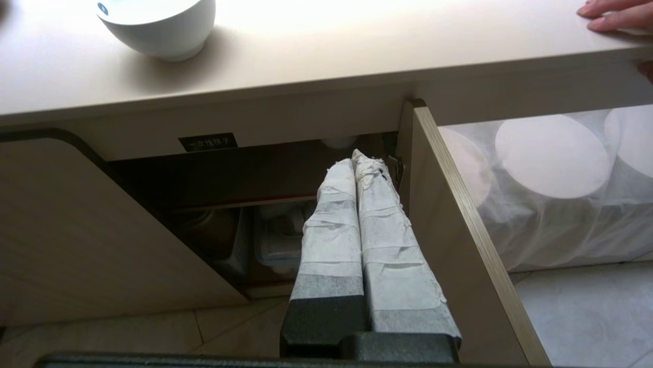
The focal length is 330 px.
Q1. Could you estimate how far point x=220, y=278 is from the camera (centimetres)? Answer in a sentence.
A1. Looking through the camera, point x=220, y=278 is about 79.3 centimetres away.

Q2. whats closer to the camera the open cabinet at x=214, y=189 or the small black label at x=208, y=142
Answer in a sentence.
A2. In this photo, of the open cabinet at x=214, y=189 and the small black label at x=208, y=142, the one closer to the camera is the small black label.

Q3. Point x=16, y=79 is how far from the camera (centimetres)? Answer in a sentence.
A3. In camera coordinates, point x=16, y=79 has a depth of 33.6 centimetres.

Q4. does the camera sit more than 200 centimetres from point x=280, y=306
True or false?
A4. false

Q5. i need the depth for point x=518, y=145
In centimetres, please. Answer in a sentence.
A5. Point x=518, y=145 has a depth from the camera of 74.8 centimetres.

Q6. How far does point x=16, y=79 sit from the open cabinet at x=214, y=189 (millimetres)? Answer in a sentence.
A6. The segment joining the open cabinet at x=214, y=189 and point x=16, y=79 has a length of 424 millimetres.

